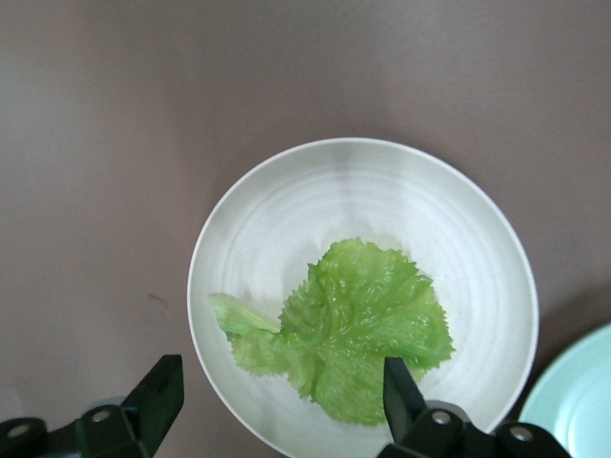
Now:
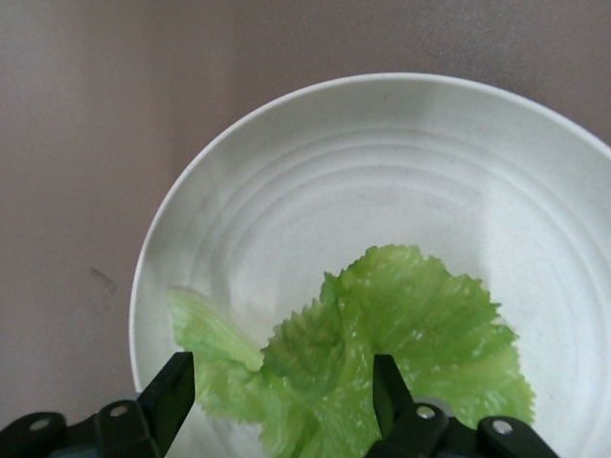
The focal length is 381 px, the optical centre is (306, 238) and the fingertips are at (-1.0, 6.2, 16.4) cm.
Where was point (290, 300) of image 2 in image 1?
[290, 286]
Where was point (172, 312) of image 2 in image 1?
[215, 310]
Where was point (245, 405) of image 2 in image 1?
[274, 361]
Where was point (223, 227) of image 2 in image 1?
[238, 248]
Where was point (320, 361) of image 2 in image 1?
[315, 317]
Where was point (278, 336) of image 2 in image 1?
[287, 306]
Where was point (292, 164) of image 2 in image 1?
[275, 200]
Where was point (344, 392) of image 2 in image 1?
[335, 338]
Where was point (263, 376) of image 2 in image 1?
[283, 335]
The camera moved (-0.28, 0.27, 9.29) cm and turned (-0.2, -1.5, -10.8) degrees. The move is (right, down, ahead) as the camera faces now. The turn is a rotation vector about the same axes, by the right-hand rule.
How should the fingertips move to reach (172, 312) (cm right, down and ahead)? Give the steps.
In image 1: (215, 310)
Lens distortion: small
Corrected for the turn = (215, 310) rotated by (0.2, 1.5, 10.8) degrees = (214, 291)
Disparity in x = 214 - 172 = 42 px
Pixels from centre = 214 - 306 = -92 px
Depth = (focal length * move right - pixels from centre * move ahead) / disparity = (381 * (-0.28) - (-92) * 9.29) / 42 = (-106.68 - (-854.68)) / 42 = 748 / 42 = 17.8 cm
Right of the camera = (x - centre x) * depth / focal length = (172 - 306) * 17.8 / 381 = -6.3 cm
Down from the camera = (y - centre y) * depth / focal length = (312 - 238) * 17.8 / 381 = 3.5 cm
Offset = (right, down, depth) - fingertips = (-6.3, 3.5, 17.8) - (-1.0, 6.2, 16.4) = (-5.3, -2.7, 1.4) cm
Between the fingers? no
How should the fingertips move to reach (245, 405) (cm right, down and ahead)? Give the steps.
In image 1: (274, 361)
Lens distortion: small
Corrected for the turn = (274, 361) rotated by (0.2, 1.5, 10.8) degrees = (262, 352)
Disparity in y = 352 - 405 = -53 px
Pixels from centre = 352 - 238 = 114 px
Depth = (focal length * move down - pixels from centre * move ahead) / disparity = (381 * 0.27 - 114 * 9.29) / (-53) = (102.87 - 1059.06) / (-53) = -956.19 / (-53) = 18.0 cm
Right of the camera = (x - centre x) * depth / focal length = (245 - 306) * 18.0 / 381 = -2.9 cm
Down from the camera = (y - centre y) * depth / focal length = (405 - 238) * 18.0 / 381 = 7.9 cm
Offset = (right, down, depth) - fingertips = (-2.9, 7.9, 18.0) - (-1.0, 6.2, 16.4) = (-1.9, 1.7, 1.6) cm
Between the fingers? no
